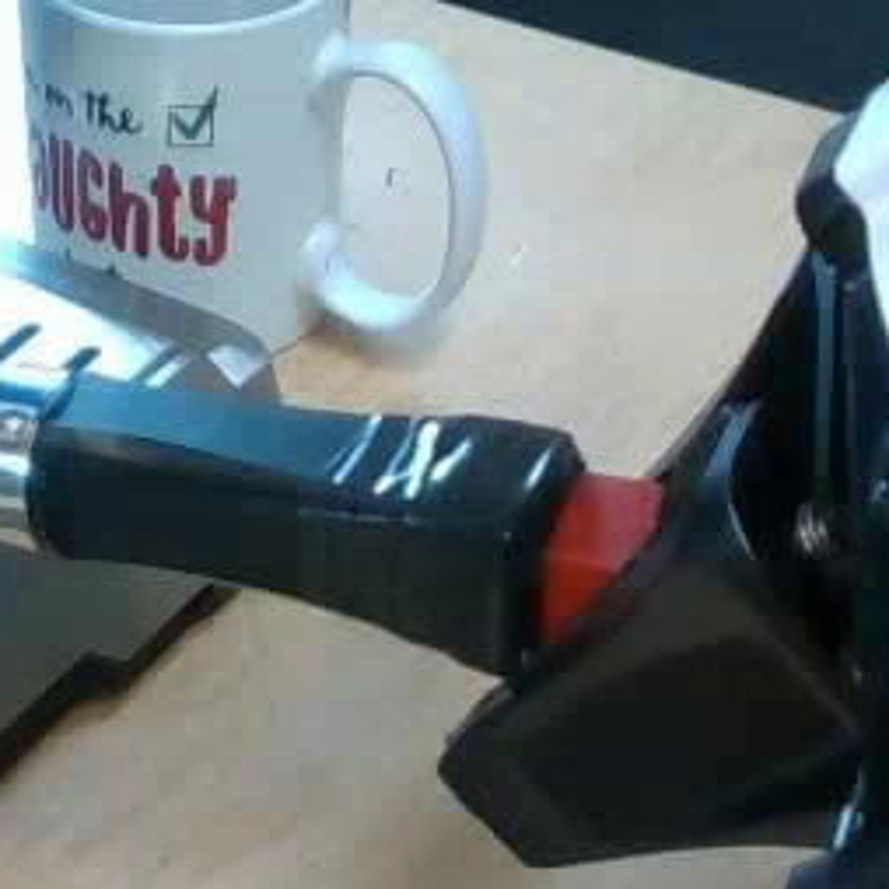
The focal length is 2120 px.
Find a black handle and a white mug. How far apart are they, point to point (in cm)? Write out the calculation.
Black handle: pixel (400, 519), depth ≈ 25.8 cm
White mug: pixel (190, 54), depth ≈ 48.3 cm
Offset across the image ≈ 12.2 cm
Depth offset = 48.3 - 25.8 = 22.5 cm
Total distance = √(offset across the image² + depth offset²) = √(12.2² + 22.5²) = 25.6 cm
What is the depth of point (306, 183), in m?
0.519
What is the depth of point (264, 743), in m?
0.442
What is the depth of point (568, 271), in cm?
57.9
